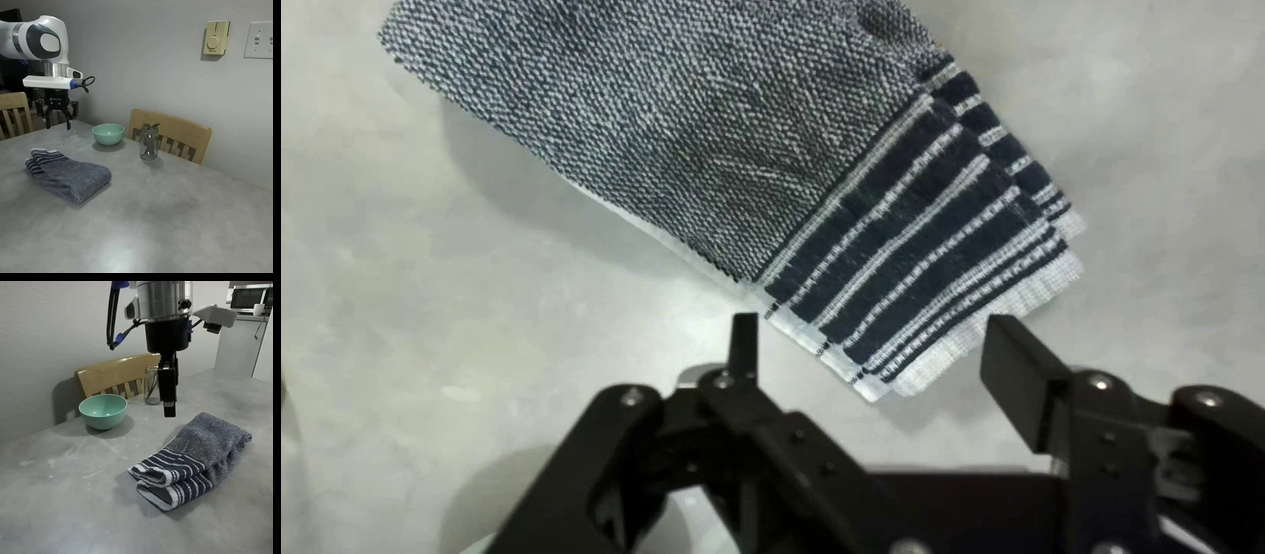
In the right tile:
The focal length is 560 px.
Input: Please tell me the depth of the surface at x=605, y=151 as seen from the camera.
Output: Roughly 27.4 centimetres.
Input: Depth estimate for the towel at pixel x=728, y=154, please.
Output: Approximately 28.0 centimetres.
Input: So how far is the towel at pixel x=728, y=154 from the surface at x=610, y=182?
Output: It's about 6.0 centimetres.
